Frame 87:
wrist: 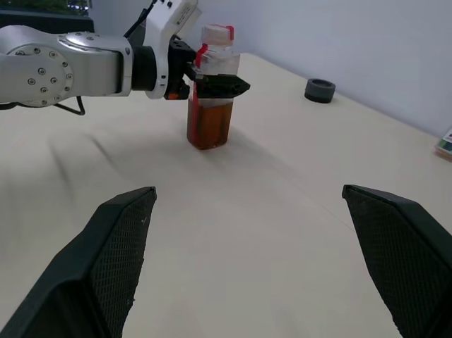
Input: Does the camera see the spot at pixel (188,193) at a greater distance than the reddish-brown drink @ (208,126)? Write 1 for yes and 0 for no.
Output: 0
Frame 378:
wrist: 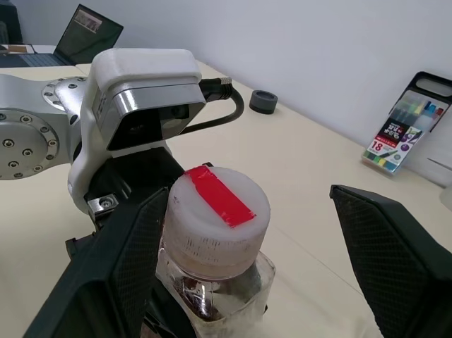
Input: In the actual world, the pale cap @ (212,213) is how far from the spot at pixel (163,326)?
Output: 2.3 inches
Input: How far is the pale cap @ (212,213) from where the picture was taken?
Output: Estimated at 4.0 inches.
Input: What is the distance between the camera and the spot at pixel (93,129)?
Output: Its depth is about 5.3 inches.
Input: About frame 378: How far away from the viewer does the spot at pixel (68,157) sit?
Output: That's 7.9 inches.
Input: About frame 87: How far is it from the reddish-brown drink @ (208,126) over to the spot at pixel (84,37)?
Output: Roughly 7.0 inches.
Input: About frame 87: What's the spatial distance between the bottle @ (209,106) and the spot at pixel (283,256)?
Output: It comes to 8.3 inches.
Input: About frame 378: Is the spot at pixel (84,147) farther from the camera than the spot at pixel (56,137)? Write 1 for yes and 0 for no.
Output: 0
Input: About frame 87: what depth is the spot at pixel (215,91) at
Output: The depth is 13.7 inches.
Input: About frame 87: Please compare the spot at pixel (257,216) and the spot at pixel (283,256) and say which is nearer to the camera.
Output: The spot at pixel (283,256) is nearer the lens.
